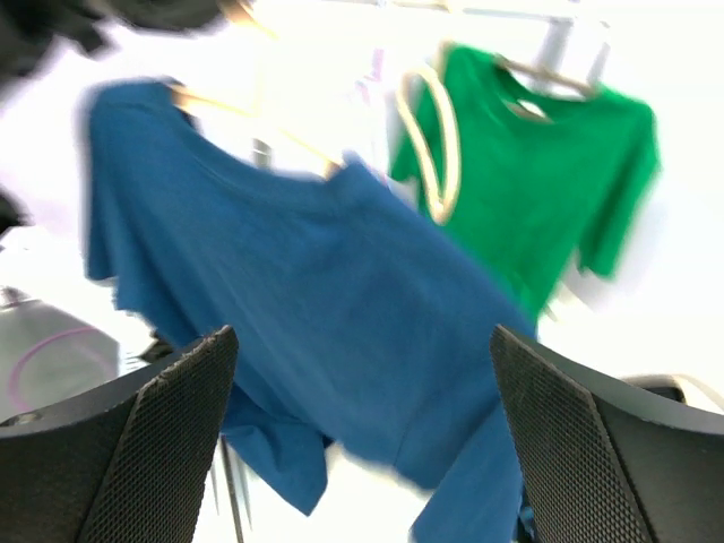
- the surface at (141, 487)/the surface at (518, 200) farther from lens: The surface at (518, 200)
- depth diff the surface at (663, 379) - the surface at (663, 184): -16.2 cm
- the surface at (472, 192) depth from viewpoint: 78.6 cm
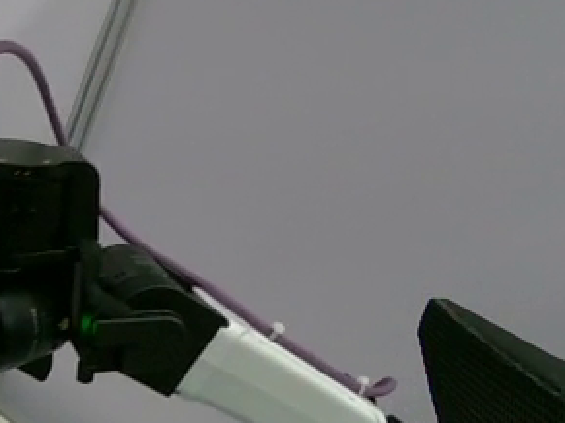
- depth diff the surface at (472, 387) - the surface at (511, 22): -83.1 cm
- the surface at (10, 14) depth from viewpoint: 102.3 cm
